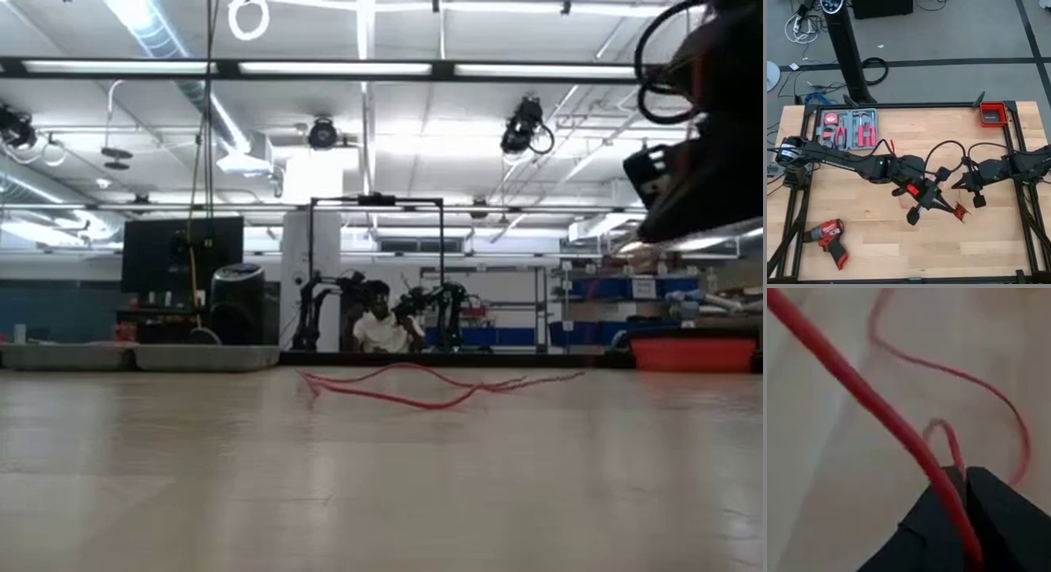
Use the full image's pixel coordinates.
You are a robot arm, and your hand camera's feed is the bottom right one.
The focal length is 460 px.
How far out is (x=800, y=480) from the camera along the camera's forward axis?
0.681 ft

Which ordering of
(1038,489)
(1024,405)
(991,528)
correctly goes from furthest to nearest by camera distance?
(1024,405)
(1038,489)
(991,528)

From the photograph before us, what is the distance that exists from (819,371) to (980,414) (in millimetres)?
86

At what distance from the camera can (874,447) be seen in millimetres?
220

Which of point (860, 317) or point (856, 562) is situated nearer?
point (856, 562)

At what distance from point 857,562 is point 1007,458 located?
8.5cm

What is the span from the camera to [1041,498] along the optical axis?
0.21m

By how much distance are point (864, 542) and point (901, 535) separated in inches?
5.08

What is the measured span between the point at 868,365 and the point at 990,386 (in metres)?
0.07

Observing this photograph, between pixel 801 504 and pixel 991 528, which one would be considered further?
pixel 801 504

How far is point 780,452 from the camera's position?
214 mm

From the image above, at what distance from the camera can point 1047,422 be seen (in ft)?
0.78

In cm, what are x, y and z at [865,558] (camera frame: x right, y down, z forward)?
(-1.7, 5.2, 19.3)

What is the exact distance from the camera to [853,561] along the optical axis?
19.2 centimetres

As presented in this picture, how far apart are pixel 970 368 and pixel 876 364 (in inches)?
2.01

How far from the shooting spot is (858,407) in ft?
0.76

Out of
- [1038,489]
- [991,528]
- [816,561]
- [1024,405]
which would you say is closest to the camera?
[991,528]

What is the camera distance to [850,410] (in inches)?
9.04

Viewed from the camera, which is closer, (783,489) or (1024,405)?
(783,489)

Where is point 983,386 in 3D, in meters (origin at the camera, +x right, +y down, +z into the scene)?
(0.039, -0.023, 0.245)

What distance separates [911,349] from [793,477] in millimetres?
95

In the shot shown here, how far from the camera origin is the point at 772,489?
204 millimetres

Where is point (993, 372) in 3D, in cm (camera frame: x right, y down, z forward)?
(4.6, -3.1, 25.0)
